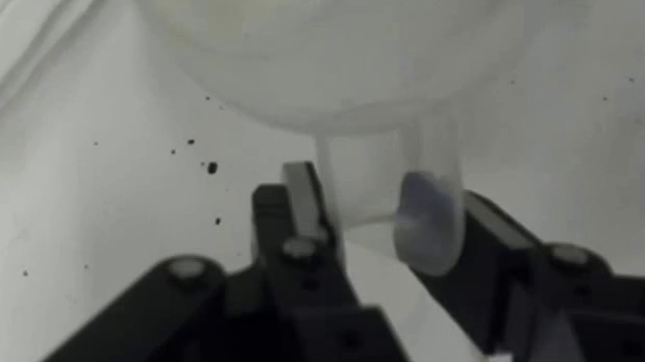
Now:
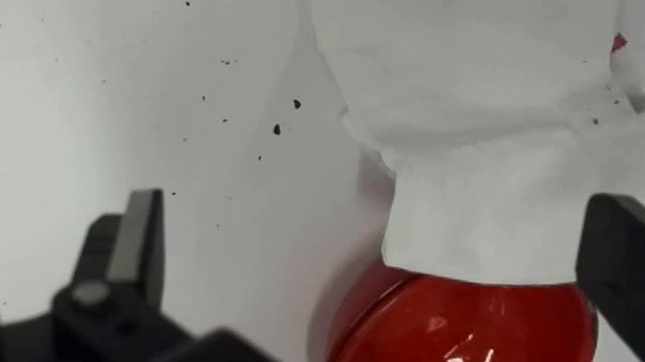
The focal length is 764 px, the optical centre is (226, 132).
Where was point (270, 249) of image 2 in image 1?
out of view
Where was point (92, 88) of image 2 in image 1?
hidden
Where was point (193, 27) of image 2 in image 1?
hidden
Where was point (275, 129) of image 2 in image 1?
out of view
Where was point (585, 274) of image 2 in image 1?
on the gripper
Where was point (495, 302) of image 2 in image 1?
out of view
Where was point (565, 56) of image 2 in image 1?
out of view
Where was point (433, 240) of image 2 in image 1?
out of view
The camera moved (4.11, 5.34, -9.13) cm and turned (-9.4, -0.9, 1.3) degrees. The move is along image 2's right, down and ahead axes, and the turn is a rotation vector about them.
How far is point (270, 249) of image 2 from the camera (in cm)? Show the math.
Match in image 1: out of view, so can't triangulate
Depth by eye ≈ 42.2 cm
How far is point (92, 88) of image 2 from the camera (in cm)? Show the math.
Match in image 1: hidden, so can't triangulate
Depth by eye ≈ 35.8 cm
